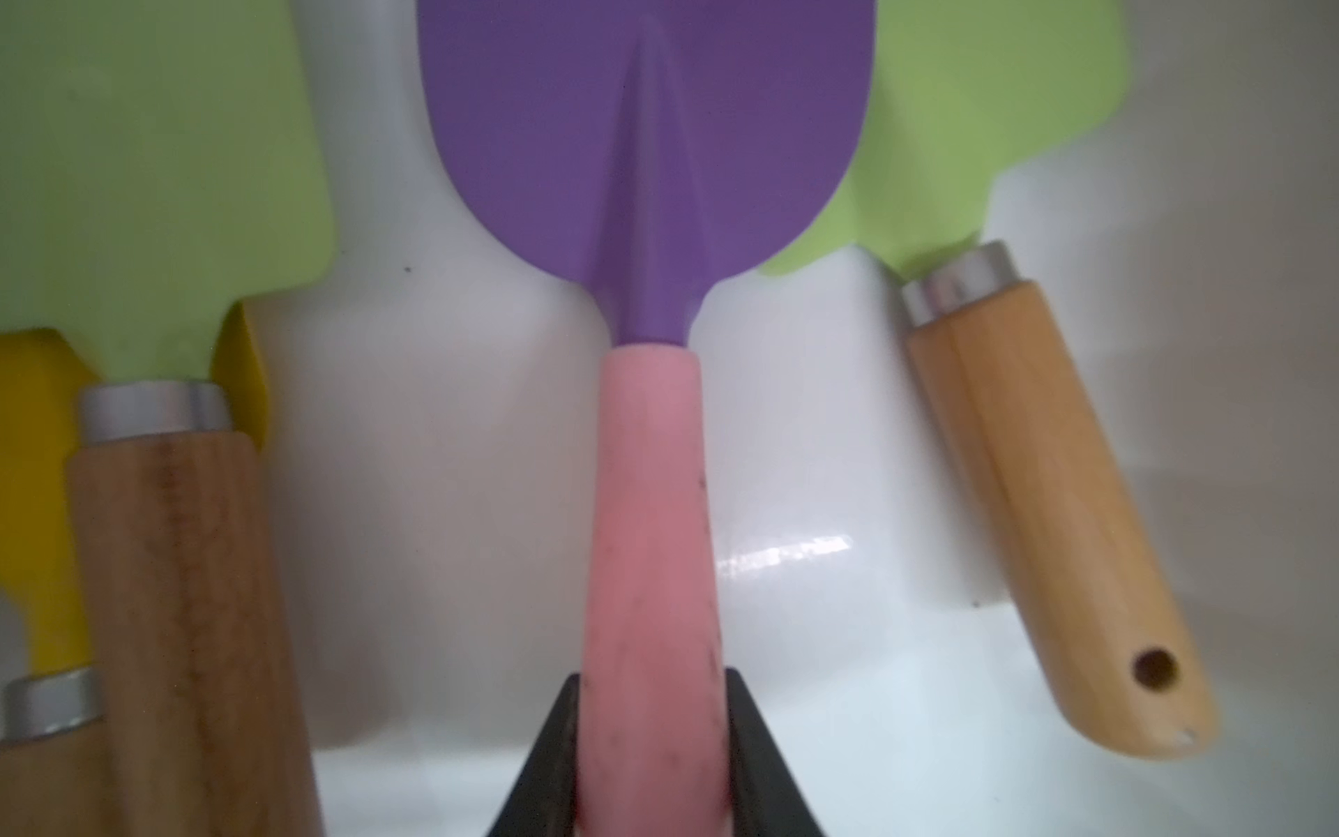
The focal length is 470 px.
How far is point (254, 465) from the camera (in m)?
0.08
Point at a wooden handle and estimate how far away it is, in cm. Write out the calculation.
Location: (992, 361)
Edge pixels: (968, 306), (1160, 757)
Size in pixels = √((1160 − 968)² + (757 − 306)²) = 490 px
Actual size ≈ 8.0 cm
Depth = focal length × actual size / size in pixels = 470 × 8.0 / 490 = 7.7 cm
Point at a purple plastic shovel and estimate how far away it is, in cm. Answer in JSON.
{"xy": [648, 132], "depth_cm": 7.8}
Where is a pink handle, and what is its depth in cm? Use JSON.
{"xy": [653, 774], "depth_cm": 6.4}
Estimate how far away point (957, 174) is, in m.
0.08
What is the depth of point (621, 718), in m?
0.07
